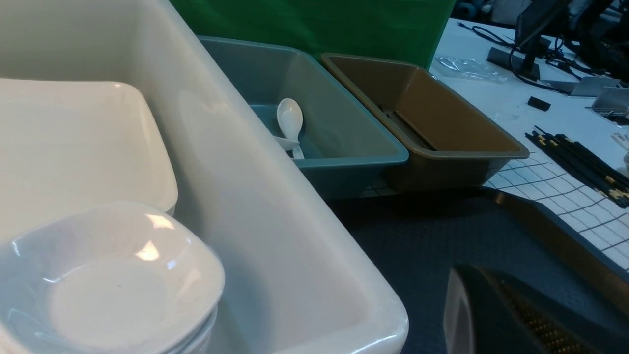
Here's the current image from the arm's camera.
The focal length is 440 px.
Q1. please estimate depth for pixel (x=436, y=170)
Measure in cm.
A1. 58.8

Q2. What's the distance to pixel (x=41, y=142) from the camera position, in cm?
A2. 42.5

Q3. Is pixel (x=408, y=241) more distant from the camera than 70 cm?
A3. No.

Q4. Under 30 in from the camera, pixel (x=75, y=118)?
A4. Yes.

